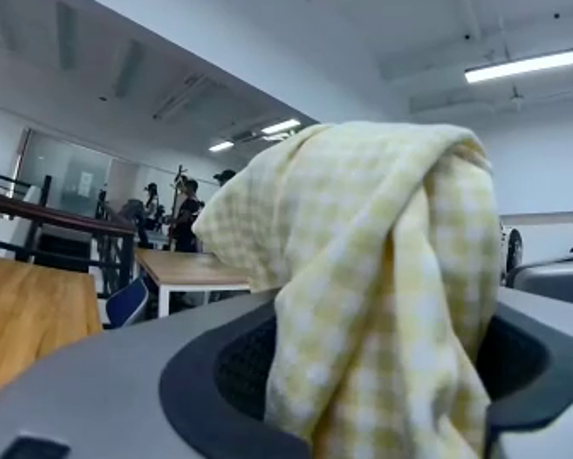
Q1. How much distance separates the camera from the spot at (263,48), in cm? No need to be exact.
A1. Around 169 centimeters.

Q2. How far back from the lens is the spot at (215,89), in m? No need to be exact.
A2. Maybe 4.23 meters.

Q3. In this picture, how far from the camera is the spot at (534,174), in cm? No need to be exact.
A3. Approximately 223 centimeters.

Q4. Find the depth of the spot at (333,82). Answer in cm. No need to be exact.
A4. About 219 centimeters from the camera.

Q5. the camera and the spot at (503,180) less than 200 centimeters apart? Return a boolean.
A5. False

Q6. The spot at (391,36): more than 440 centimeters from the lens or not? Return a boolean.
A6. False

